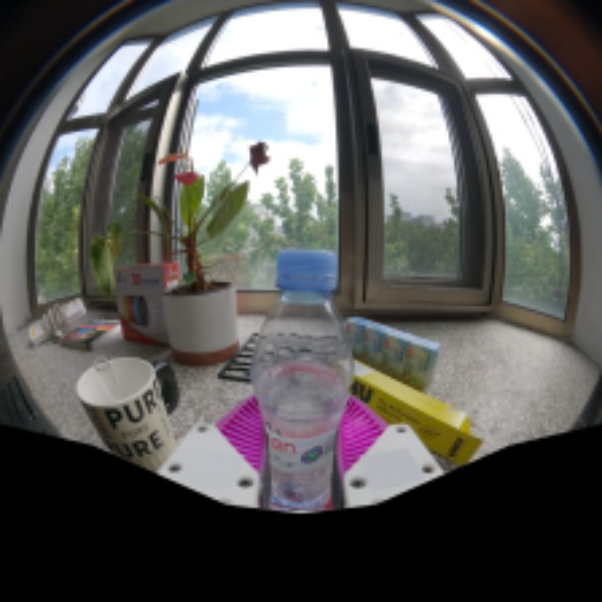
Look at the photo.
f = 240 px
Quick one: depth of pixel (385, 345)?
1: 273 mm
2: 401 mm
3: 186 mm
4: 126 mm
=> 2: 401 mm
From where the camera is, is pixel (348, 256) the more distant one compared to pixel (176, 412)?
1: No
2: Yes
=> 2: Yes
Taking depth into account, what's the distance between pixel (176, 412) and pixel (455, 348)?
1: 2182 mm
2: 958 mm
3: 635 mm
4: 1446 mm
=> 3: 635 mm
What's the camera depth reading for pixel (455, 348)?
1: 736 mm
2: 351 mm
3: 508 mm
=> 3: 508 mm
How far is pixel (460, 146) from where the picture was taken?
1: 163 mm
2: 612 mm
3: 316 mm
4: 1186 mm
=> 2: 612 mm
Looking at this photo, is pixel (369, 356) farther from the camera than pixel (356, 245)?
1: No
2: Yes
=> 1: No
